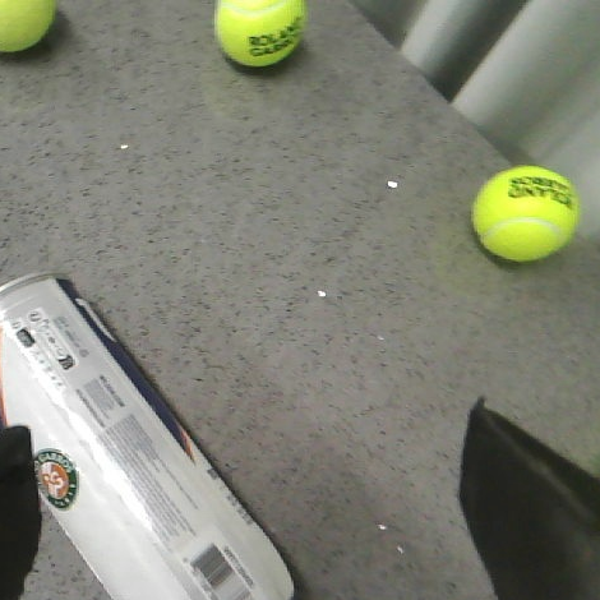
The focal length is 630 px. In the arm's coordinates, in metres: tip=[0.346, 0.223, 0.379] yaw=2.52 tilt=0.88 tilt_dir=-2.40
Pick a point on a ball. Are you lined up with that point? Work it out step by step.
Ball: pixel (527, 207)
Going straight down, the gripper lands at: (152, 565)
Gap right in the picture ≈ 0.235 m
Gap up in the picture ≈ 0.221 m
Picture right, in the arm's axes = (cos(yaw), sin(yaw)) = (cos(2.52), sin(2.52)) = (-0.813, 0.582)
Picture up, in the arm's axes = (-sin(yaw), cos(yaw)) = (-0.582, -0.813)
Move = gap right × picture right + gap up × picture up = 0.235 × (-0.813, 0.582) + 0.221 × (-0.582, -0.813) = (-0.320, -0.043) m
Target = tip + move = (0.346, 0.223) + (-0.320, -0.043) = (0.026, 0.180) m
Length of the move = √((-0.320)² + (-0.043)²) = 0.323 m
Lined up (within 0.02 m)? 0.323 ≥ 0.02, so no
